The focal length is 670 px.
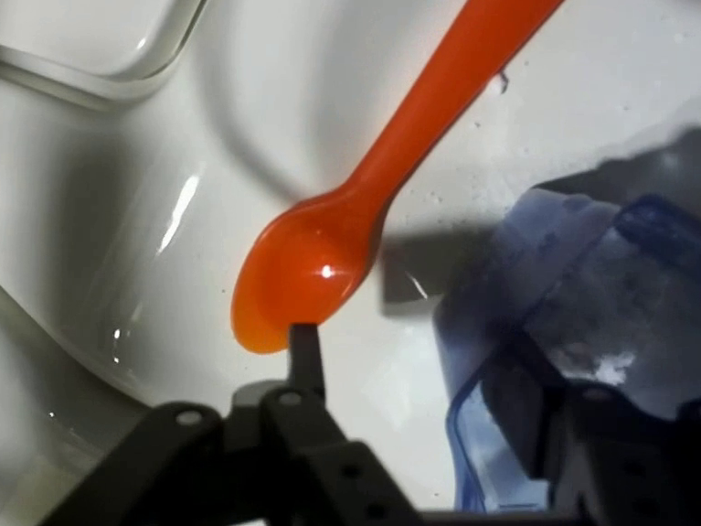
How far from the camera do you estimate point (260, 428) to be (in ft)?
0.40

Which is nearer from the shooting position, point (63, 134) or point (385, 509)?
point (385, 509)

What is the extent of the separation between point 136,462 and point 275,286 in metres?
0.10

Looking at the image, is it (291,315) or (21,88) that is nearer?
(291,315)

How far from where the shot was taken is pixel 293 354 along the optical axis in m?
0.15

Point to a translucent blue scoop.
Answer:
(683, 324)

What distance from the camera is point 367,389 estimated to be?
0.23 m

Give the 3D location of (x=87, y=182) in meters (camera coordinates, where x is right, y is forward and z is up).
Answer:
(-0.087, 0.215, 0.027)

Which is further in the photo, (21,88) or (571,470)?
(21,88)

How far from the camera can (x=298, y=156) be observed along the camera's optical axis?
20.1cm

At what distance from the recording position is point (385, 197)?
19.8 centimetres

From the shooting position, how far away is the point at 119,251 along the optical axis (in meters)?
0.21

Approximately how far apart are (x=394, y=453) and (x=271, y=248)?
9.2 cm

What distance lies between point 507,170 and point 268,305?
82 mm

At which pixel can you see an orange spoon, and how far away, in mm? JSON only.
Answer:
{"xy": [419, 122], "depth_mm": 190}

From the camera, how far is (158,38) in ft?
0.67

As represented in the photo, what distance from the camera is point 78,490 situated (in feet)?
0.31

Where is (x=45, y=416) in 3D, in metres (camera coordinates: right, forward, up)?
(-0.109, 0.229, -0.055)

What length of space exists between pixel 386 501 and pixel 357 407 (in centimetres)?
14.2
